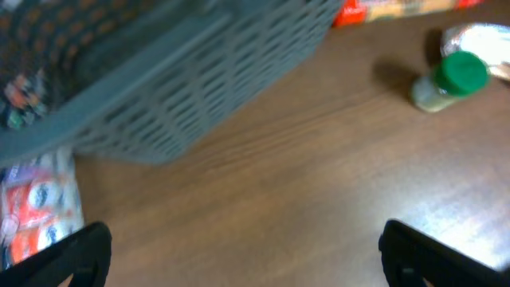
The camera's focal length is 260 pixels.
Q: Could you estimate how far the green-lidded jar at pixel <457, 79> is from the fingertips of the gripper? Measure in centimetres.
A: 41.5 centimetres
